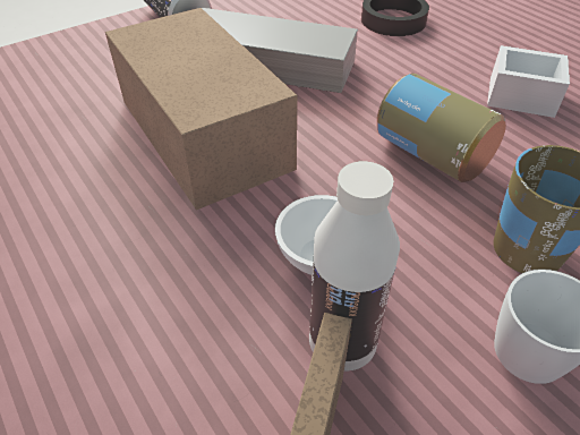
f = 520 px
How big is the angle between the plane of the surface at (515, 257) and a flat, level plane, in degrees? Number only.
84
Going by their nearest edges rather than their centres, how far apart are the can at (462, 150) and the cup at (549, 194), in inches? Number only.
2.0
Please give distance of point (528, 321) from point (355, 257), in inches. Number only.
7.8
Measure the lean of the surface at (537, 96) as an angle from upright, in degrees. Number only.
0
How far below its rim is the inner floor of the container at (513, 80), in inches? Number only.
1.5
